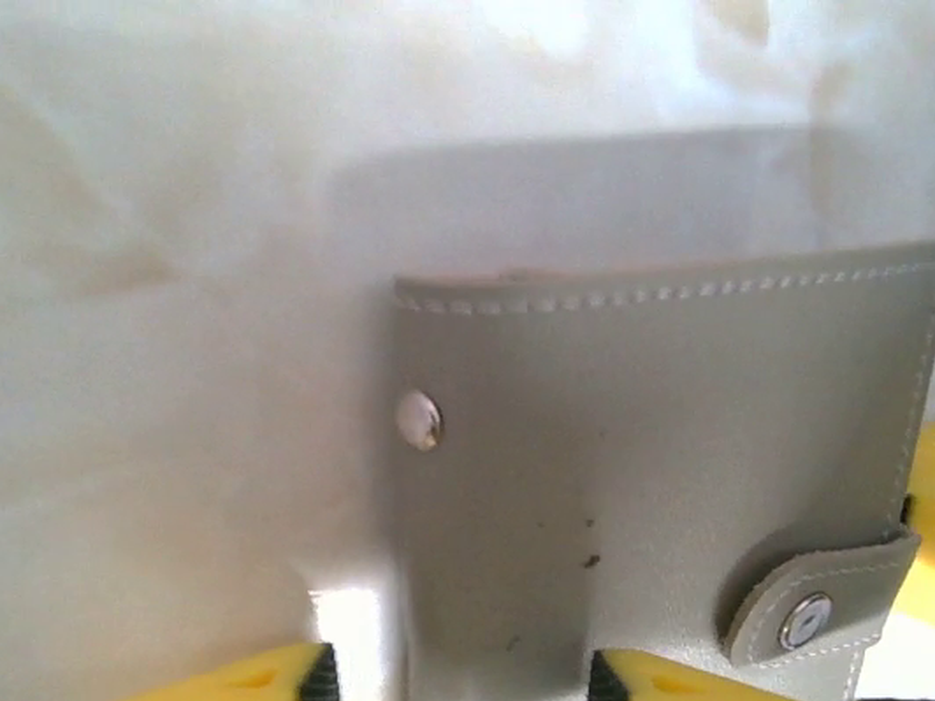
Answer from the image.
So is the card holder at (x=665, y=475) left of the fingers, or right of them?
right
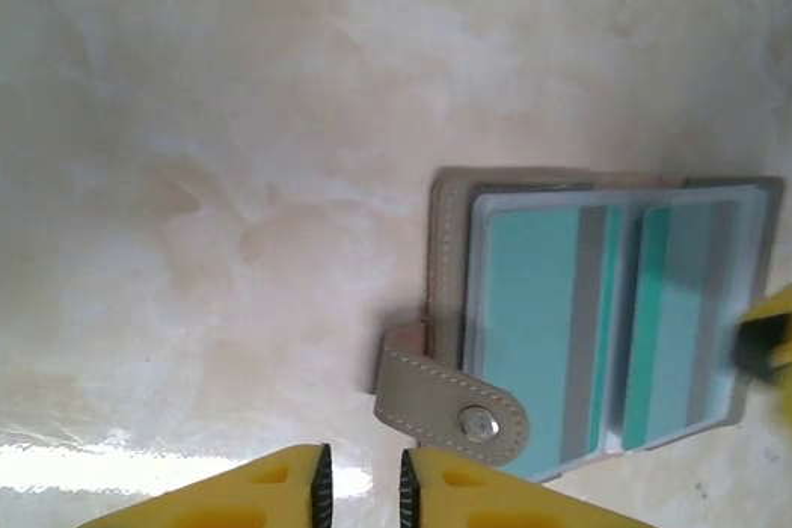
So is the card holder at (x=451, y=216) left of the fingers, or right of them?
right
